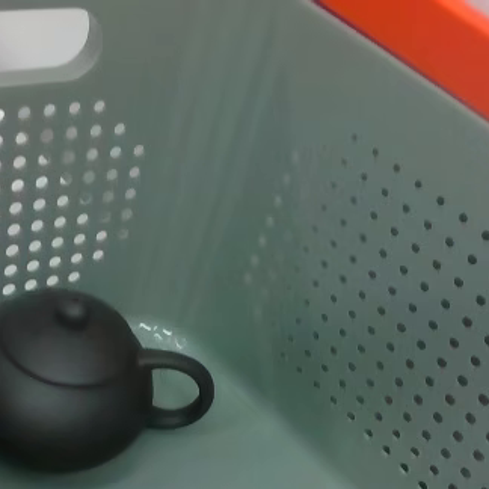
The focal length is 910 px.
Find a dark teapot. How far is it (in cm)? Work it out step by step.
Pixel: (49, 376)
Opposite edges: (55, 291), (99, 462)
Apparent size = √((99 - 55)² + (462 - 291)²) = 177 px
Actual size ≈ 6.9 cm
Depth = focal length × actual size / apparent size = 910 × 6.9 / 177 = 35.5 cm
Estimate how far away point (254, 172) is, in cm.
37.9
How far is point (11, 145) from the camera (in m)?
0.327
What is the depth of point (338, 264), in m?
0.364
